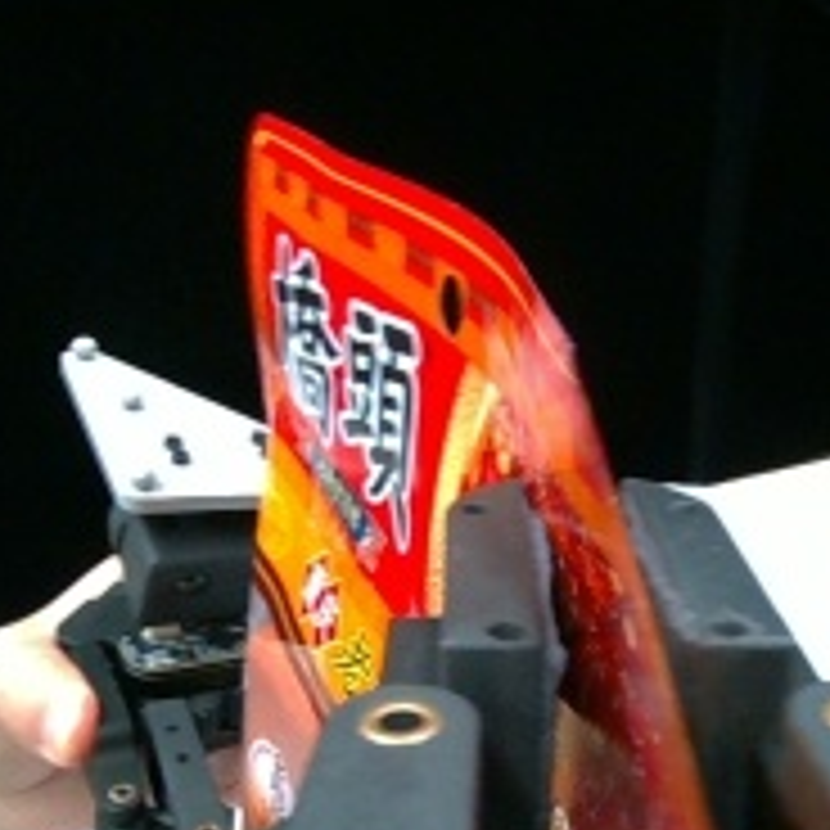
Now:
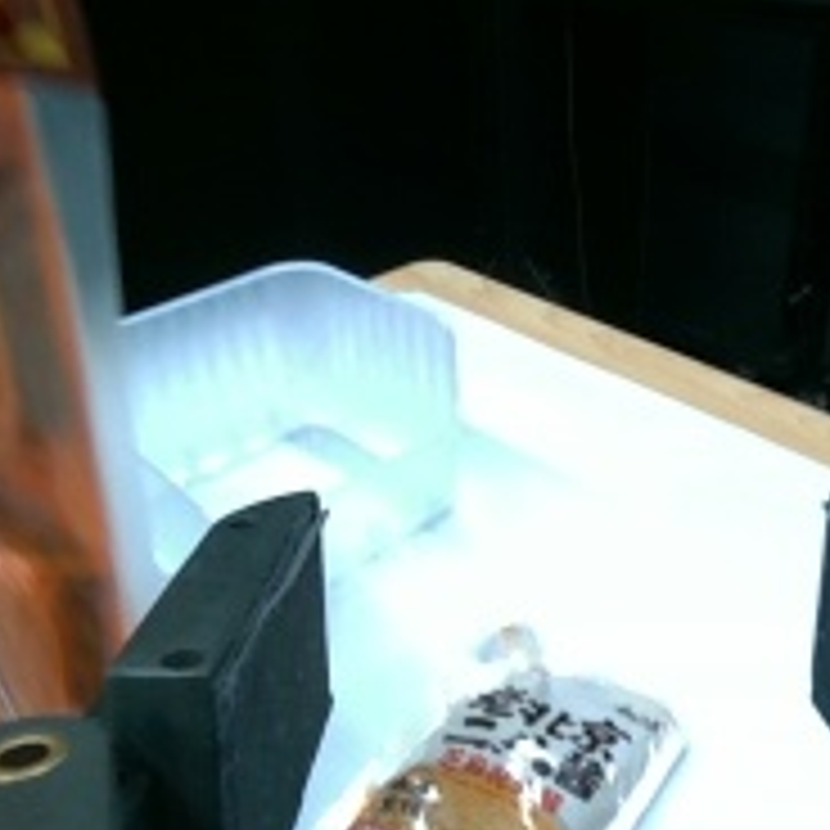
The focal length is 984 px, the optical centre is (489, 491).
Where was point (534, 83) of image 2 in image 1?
out of view
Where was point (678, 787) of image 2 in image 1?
out of view
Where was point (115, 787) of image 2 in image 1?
on the gripper
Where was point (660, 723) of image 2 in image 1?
out of view
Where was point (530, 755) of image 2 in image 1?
out of view
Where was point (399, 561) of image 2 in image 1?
out of view
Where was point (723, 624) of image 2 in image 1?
out of view
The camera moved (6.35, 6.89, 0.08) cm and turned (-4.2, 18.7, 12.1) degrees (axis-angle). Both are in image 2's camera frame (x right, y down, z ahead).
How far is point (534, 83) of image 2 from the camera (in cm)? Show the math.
In image 1: out of view, so can't triangulate
Estimated depth ≈ 152.7 cm
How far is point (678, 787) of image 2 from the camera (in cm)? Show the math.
In image 1: out of view, so can't triangulate
Estimated depth ≈ 34.2 cm
